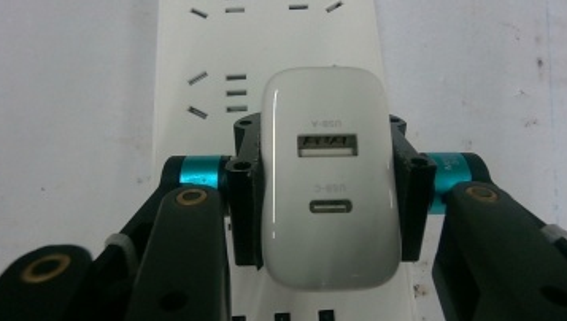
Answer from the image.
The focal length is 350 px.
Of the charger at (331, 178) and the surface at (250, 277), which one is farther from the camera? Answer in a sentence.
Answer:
Seen from the camera, of the surface at (250, 277) and the charger at (331, 178) the further one is the surface at (250, 277).
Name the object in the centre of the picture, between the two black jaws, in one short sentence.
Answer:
It is a white USB charger.
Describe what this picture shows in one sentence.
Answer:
A black gripper with blue bands holds a white USB charger over a white power strip on a pale surface.
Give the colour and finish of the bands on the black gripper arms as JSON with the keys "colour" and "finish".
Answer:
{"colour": "blue", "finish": "shiny"}
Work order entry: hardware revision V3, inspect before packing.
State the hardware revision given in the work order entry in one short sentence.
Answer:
The hardware revision is V3.
